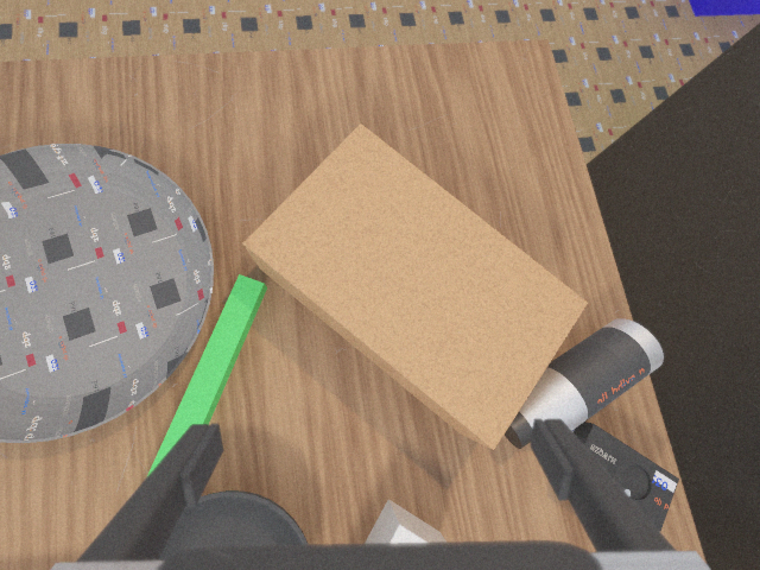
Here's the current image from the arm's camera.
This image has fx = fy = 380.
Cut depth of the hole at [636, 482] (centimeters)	0.3
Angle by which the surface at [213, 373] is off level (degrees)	0
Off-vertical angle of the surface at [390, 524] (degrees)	0
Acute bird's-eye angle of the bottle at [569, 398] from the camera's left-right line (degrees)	30
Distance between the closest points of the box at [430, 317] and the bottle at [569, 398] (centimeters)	0.8
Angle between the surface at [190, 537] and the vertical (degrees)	53
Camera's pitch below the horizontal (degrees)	75
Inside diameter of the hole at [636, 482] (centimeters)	2.6
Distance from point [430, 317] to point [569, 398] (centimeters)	12.7
